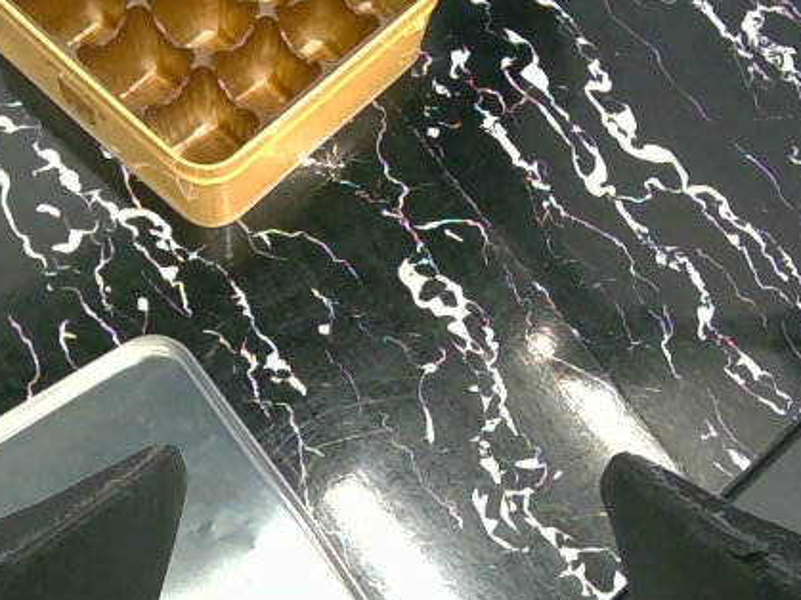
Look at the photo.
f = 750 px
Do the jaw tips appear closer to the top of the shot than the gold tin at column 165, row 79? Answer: No.
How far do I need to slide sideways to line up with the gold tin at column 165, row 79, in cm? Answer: Best guess: 12 centimetres left.
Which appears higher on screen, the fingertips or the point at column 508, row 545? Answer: In the image, the fingertips appear higher than the point at column 508, row 545.
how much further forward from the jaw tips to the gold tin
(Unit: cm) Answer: About 28 centimetres, forward only.
